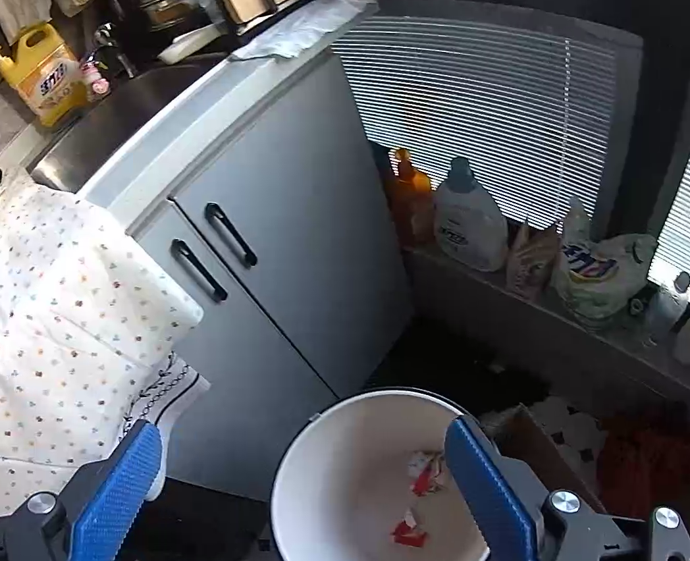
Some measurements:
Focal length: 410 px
Would the spot at pixel (559, 359) be farther from the viewpoint than the spot at pixel (121, 39)?
Answer: Yes
Which is closest to the camera between the spot at pixel (609, 432) and the spot at pixel (61, 82)?
Answer: The spot at pixel (61, 82)
I'd like the distance from the camera to the spot at pixel (38, 447). Report lengths in inches. Write numbers in words.
Answer: Thirteen inches
Guess how far the spot at pixel (514, 244) is from the lens. Report lengths in inches. Write numbers in words.
Answer: Twenty-nine inches
Estimate the camera's range to the spot at pixel (557, 113). Report lengths in inches. Write numbers in words.
Answer: Twenty-one inches
